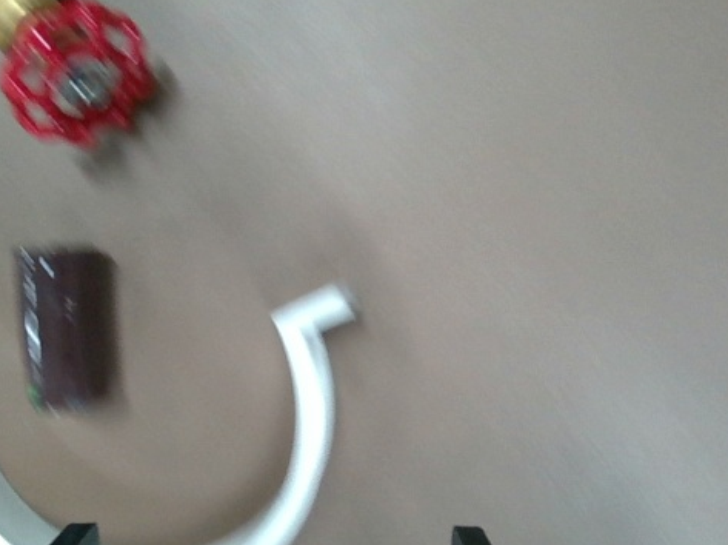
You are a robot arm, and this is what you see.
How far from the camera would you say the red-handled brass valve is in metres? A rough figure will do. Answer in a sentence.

Looking through the camera, the red-handled brass valve is about 0.19 m away.

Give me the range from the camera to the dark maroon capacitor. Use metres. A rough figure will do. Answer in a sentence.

The distance from the camera to the dark maroon capacitor is 0.22 m.

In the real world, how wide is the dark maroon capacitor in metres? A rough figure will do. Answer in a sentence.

The span of the dark maroon capacitor from edge to edge is 0.03 m.

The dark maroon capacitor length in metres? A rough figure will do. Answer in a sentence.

Along its longest axis, the dark maroon capacitor measures 0.06 m.

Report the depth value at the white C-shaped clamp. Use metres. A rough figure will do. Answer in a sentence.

As far as I can tell, the white C-shaped clamp is 0.21 m from the camera.

